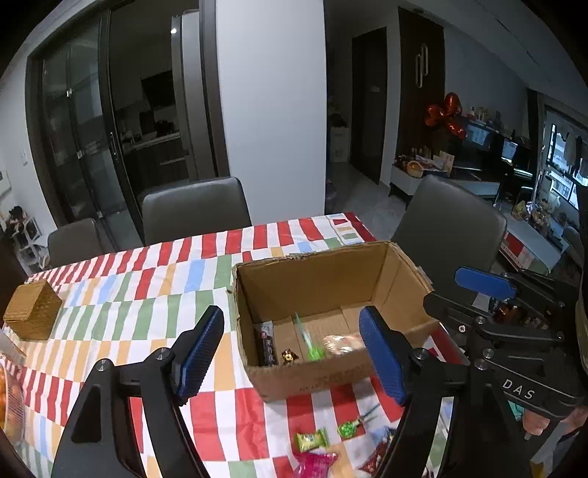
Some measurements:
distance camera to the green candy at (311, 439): 21.9 cm
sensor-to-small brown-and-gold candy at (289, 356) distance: 32.1 cm
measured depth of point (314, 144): 127.0 cm
